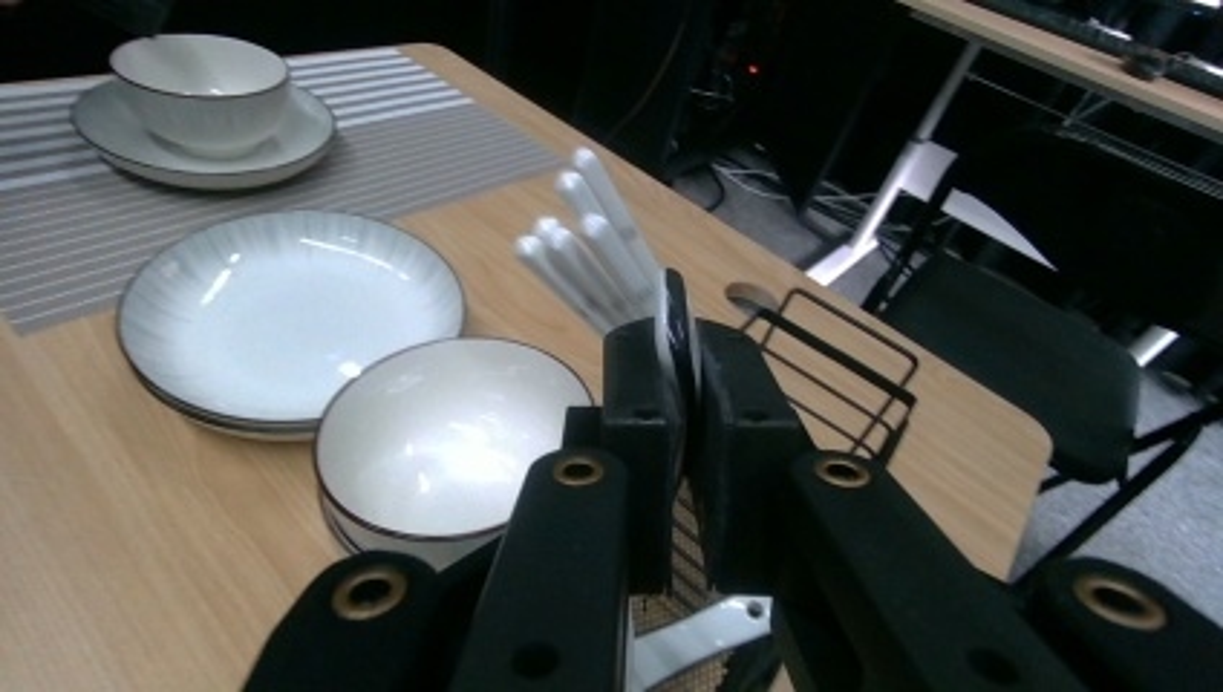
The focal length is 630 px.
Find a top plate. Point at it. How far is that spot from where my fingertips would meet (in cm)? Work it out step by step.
Where the fingertips would meet: at (660, 381), depth ≈ 11.2 cm
Top plate: at (287, 295), depth ≈ 40.0 cm
Ahead = object depth − fingertip depth = 40.0 − 11.2 = 28.8 cm
Right of the fingertips ≈ -21.6 cm
Down from the fingertips ≈ -3.8 cm
Distance = √(ahead² + right² + down²) = √(28.8² + (-21.6)² + (-3.8)²) = 36.2 cm
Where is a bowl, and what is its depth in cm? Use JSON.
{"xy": [439, 425], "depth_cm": 29.8}
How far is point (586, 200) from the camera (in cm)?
17.2
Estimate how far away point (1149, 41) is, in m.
1.297
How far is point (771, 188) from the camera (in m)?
2.162
